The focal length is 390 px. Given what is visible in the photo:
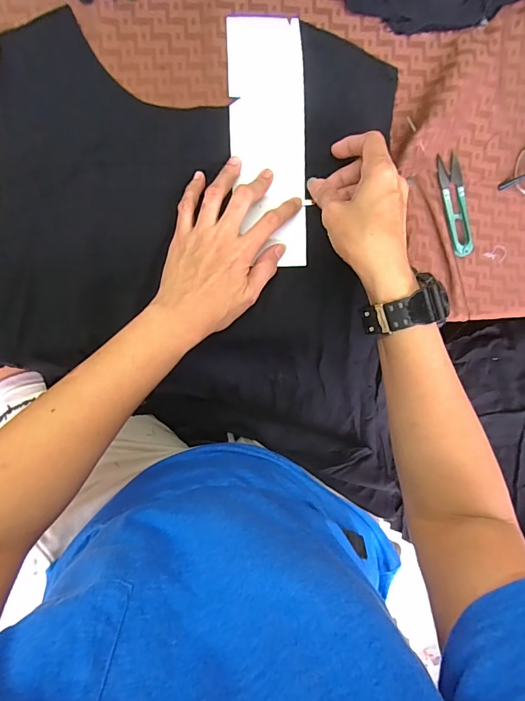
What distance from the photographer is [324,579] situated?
248mm

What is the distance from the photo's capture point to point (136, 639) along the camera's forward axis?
233 millimetres

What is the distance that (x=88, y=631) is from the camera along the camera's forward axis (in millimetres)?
219

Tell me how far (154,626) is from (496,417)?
46.6 cm

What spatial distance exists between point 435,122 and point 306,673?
0.449m

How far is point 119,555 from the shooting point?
11.04 inches

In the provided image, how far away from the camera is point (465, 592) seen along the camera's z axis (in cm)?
24.9

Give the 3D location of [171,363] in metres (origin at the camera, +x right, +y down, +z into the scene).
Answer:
(-0.076, 0.011, 0.325)

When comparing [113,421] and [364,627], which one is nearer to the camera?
[364,627]

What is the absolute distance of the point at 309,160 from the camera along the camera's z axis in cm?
37.9

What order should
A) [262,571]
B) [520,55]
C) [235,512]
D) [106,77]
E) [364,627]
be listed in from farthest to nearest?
[520,55]
[106,77]
[235,512]
[262,571]
[364,627]

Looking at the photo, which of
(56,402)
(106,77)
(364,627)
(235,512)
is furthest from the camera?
(106,77)

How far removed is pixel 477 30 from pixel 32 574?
0.755 metres

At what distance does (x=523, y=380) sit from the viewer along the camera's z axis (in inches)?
20.46

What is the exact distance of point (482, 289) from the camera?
16.03 inches

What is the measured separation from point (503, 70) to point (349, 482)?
18.59 inches

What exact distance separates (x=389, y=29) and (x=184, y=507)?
49.4 cm

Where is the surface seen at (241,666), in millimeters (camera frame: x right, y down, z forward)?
(-12, 183, 224)

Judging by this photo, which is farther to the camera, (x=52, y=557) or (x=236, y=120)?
(x=52, y=557)

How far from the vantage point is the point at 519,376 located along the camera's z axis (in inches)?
20.53

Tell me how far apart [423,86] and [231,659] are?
505 millimetres

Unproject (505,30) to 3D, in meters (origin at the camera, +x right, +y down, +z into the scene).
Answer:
(0.242, -0.319, 0.387)

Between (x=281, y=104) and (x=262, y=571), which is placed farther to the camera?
(x=281, y=104)
